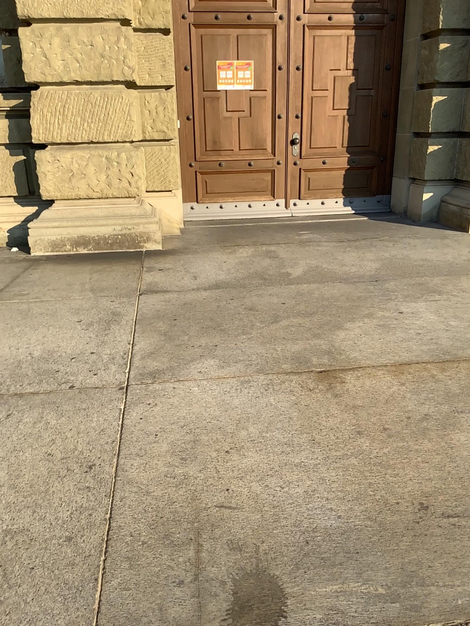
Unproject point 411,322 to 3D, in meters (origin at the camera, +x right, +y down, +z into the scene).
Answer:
(1.07, 0.10, 3.14)

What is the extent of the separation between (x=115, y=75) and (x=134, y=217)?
1.26 m

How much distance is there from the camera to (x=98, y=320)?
3.25 metres

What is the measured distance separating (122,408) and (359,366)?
1.18 m

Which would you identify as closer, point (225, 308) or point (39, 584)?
point (39, 584)

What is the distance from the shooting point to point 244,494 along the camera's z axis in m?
1.73

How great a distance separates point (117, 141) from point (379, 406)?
12.1 ft

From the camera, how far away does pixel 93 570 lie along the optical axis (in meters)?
1.44

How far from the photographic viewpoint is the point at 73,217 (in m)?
4.84

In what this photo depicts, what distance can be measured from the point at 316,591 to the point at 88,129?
14.5 ft

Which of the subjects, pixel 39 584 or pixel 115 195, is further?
pixel 115 195

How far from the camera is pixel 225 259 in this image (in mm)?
4582

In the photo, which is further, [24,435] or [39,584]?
[24,435]

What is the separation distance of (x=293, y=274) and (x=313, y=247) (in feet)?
2.93

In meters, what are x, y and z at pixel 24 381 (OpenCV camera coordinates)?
(-1.01, 0.36, 2.51)

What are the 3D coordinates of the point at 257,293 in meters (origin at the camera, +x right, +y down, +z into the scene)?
(0.16, -0.09, 3.69)

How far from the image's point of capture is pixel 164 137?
192 inches

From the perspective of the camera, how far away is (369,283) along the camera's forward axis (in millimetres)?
3861

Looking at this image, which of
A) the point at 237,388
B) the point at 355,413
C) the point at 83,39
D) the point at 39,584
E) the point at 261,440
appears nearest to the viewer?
the point at 39,584

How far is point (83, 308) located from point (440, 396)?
227 cm

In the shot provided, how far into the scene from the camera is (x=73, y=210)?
16.2 ft

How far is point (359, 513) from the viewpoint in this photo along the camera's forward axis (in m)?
1.63

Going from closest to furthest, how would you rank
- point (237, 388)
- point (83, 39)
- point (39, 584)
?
point (39, 584) → point (237, 388) → point (83, 39)
